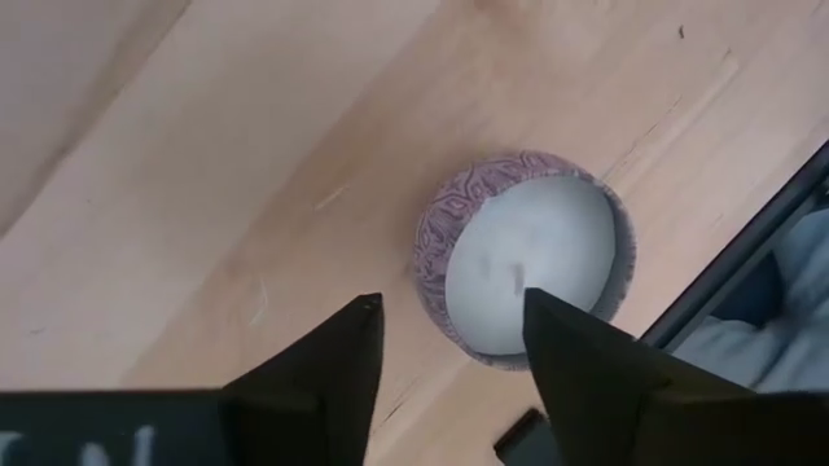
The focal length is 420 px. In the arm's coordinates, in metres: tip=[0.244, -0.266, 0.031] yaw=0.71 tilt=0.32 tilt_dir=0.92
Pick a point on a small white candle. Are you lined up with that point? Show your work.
Small white candle: at (536, 241)
Going straight down, the gripper lands at: (441, 293)
Offset right in the image ≈ 0.030 m
Offset up in the image ≈ 0.012 m
Image right, in the arm's axes = (cos(yaw), sin(yaw)) = (cos(0.71), sin(0.71)) = (0.758, 0.652)
Image up, in the arm's axes = (-sin(yaw), cos(yaw)) = (-0.652, 0.758)
Move = offset right × image right + offset up × image up = 0.030 × (0.758, 0.652) + 0.012 × (-0.652, 0.758) = (0.015, 0.029) m
Goal = tip + move = (0.244, -0.266) + (0.015, 0.029) = (0.259, -0.237) m
Length of the move = √(0.015² + 0.029²) = 0.033 m
Lined up (within 0.02 m)? 0.033 ≥ 0.02, so no
